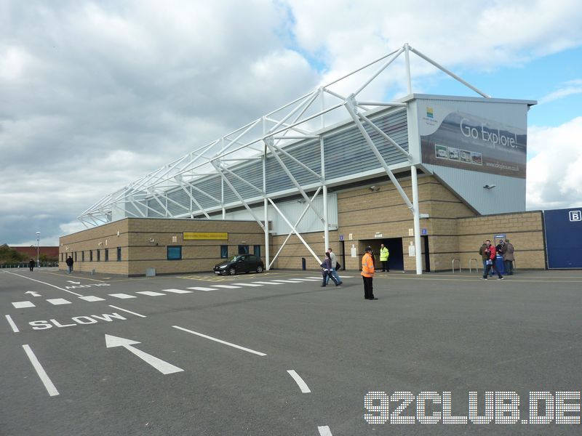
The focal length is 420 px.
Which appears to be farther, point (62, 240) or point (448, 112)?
point (62, 240)

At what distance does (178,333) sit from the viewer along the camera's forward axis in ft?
29.0

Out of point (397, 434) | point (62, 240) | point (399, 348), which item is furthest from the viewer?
point (62, 240)

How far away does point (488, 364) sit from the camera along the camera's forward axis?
19.0 ft

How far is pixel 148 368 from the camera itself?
20.5ft

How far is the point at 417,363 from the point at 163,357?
13.1 ft

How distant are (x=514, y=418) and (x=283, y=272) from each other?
28.8 metres

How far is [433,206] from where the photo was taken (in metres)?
25.4

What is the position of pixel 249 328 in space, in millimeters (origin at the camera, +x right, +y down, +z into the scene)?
(-899, 2386, 9125)

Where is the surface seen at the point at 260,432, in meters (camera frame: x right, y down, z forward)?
(-0.28, 2.00, 3.95)

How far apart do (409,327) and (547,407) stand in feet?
14.1

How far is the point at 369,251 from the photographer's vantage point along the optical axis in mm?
13844

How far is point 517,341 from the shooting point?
277 inches

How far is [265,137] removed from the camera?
3072cm

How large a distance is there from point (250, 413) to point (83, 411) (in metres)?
1.88

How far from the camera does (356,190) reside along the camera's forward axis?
30516 mm

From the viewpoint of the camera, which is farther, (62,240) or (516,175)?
(62,240)

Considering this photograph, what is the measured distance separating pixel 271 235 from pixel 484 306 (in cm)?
3017

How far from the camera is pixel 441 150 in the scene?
25719mm

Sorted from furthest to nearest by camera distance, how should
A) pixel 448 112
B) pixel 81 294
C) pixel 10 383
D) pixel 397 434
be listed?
pixel 448 112 → pixel 81 294 → pixel 10 383 → pixel 397 434

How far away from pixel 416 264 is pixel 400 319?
1638 centimetres

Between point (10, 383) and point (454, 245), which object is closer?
point (10, 383)

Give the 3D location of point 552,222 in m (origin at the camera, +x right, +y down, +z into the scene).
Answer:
(14.17, 0.26, 23.00)
